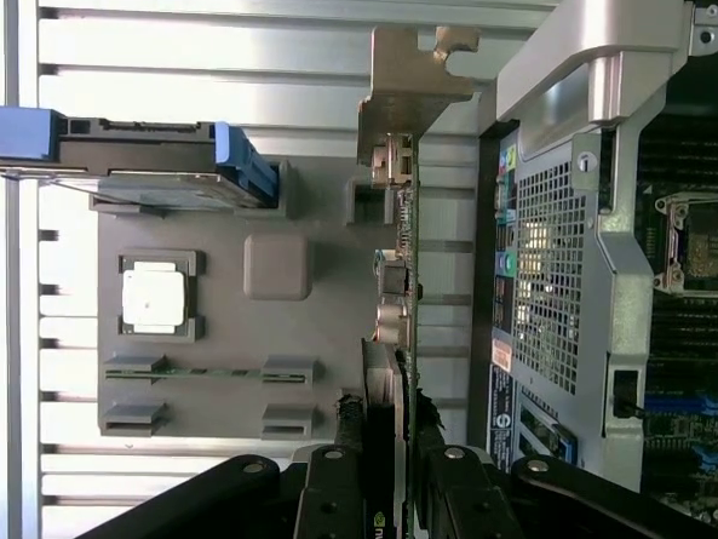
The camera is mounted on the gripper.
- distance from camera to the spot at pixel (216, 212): 34.4 cm
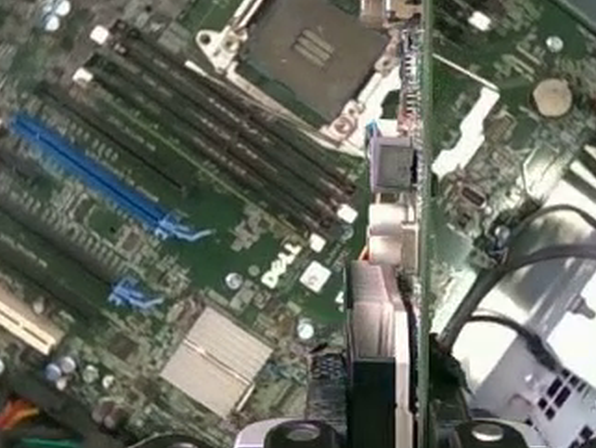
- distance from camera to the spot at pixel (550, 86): 35.8 cm
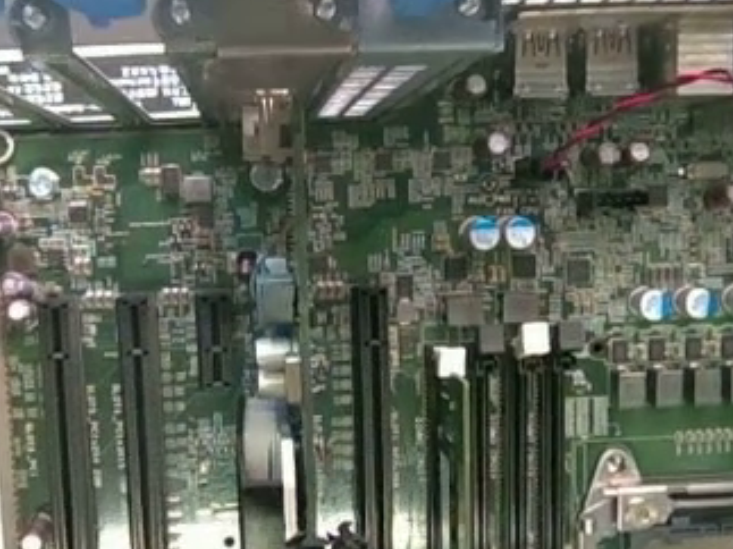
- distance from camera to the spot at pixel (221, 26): 12.5 cm
